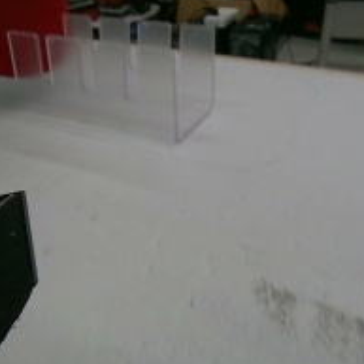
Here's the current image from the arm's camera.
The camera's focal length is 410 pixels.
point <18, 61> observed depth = 31.8 cm
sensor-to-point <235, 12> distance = 180.5 cm
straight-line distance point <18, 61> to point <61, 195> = 13.5 cm
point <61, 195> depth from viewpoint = 24.7 cm
